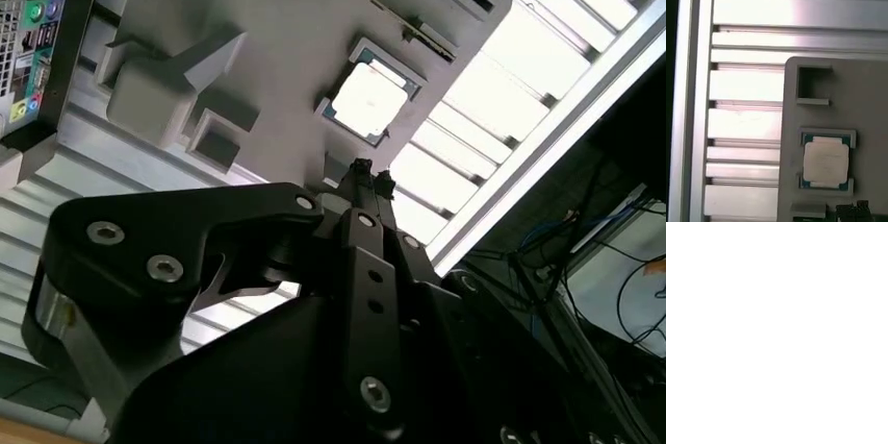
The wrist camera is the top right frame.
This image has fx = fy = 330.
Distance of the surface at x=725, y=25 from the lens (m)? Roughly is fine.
0.35
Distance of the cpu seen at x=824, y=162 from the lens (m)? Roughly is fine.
0.31
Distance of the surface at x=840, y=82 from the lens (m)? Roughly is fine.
0.32
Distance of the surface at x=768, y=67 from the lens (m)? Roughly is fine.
0.34
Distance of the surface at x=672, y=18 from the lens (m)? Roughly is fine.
1.25
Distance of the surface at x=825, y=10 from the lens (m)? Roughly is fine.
0.33
